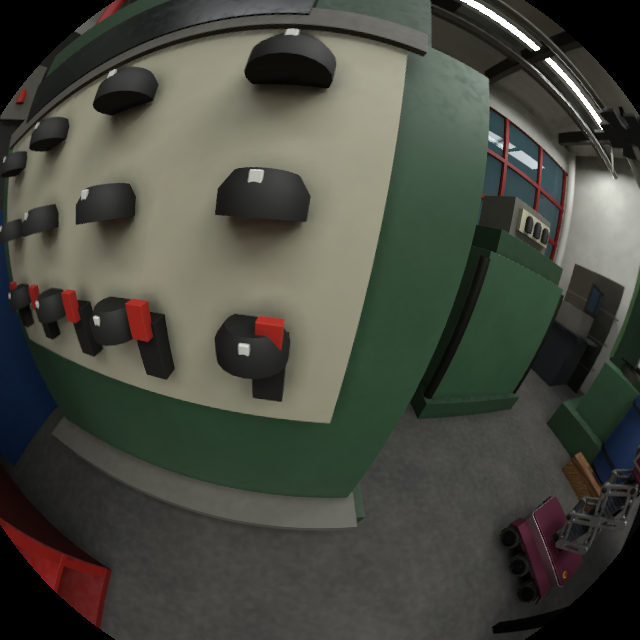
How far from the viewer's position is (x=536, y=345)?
145.7cm

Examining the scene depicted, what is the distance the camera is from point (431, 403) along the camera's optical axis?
1.534m

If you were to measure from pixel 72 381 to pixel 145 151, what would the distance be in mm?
909

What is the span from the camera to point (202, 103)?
205 mm

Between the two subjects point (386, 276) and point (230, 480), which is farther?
point (230, 480)

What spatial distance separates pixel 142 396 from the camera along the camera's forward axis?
1.651 ft

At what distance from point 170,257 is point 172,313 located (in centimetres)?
10.4

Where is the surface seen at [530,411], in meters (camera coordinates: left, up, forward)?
(-2.420, -1.052, 1.682)

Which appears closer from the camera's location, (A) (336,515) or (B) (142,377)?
(B) (142,377)

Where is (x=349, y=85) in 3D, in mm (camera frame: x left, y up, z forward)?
(-43, 346, 208)

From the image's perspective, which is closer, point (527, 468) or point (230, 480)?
point (230, 480)

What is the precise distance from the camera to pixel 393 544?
2.363 feet

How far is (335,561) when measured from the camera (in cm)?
63.9

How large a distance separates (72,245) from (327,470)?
0.973m

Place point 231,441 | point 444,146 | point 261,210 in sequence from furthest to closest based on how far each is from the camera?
point 231,441 → point 444,146 → point 261,210

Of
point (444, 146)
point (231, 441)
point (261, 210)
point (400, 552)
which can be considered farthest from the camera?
point (400, 552)

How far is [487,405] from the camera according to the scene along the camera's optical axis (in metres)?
1.634

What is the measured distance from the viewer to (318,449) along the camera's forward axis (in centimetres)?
59.6

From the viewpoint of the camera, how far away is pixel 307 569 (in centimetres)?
58.9

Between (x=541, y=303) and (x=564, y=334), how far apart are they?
1985 mm

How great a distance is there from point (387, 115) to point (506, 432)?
2.436 meters

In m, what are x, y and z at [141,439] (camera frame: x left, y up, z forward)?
(0.698, -0.467, 0.615)

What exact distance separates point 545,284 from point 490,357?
795 millimetres
